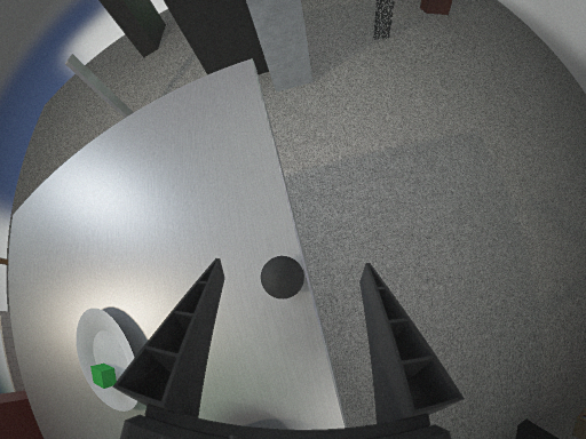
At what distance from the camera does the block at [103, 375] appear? The block at [103, 375] sits about 20.1 cm away.
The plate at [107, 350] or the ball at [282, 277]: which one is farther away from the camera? The plate is the farther one.
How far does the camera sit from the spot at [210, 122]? The camera is 29.8 cm from the spot at [210, 122].
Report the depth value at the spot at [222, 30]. 108.8 cm.
